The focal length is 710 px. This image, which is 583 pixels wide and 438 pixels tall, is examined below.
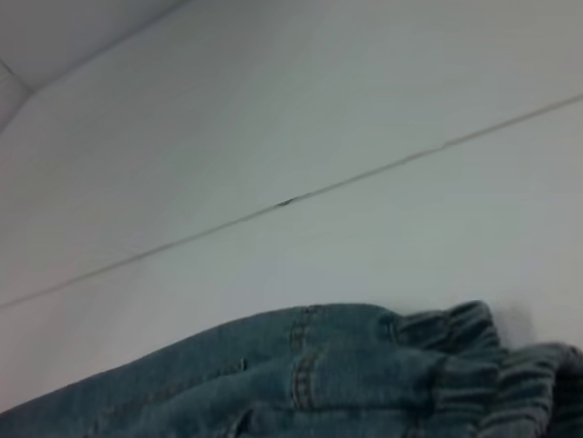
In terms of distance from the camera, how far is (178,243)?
1.706 feet

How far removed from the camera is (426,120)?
0.439 m

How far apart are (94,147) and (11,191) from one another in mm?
143

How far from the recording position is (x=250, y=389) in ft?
0.894

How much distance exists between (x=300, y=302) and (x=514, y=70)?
0.614 ft

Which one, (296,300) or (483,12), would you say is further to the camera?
(483,12)

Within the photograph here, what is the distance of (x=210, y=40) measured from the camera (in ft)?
2.760

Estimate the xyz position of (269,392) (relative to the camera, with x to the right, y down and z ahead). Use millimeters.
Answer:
(-8, 64, 264)

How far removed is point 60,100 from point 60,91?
2.13 inches

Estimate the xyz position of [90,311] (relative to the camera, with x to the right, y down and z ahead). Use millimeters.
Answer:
(-147, 67, 526)

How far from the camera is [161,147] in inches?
26.81

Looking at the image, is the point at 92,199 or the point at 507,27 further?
the point at 92,199

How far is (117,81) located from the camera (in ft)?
3.135

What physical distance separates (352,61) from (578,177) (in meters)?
0.275

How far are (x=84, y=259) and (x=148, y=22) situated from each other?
57.6 cm

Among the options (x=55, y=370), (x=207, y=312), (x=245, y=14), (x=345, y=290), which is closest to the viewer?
(x=345, y=290)

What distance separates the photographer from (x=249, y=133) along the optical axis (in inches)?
23.01

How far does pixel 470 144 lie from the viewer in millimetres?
394

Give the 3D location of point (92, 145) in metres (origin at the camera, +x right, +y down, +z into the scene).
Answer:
(-0.226, -0.084, 0.815)

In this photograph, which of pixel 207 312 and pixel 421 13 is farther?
pixel 421 13

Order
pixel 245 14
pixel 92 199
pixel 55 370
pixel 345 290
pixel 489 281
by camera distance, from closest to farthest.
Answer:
pixel 489 281 → pixel 345 290 → pixel 55 370 → pixel 92 199 → pixel 245 14

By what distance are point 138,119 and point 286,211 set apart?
1.238 ft

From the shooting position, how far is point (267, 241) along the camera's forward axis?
0.448 m
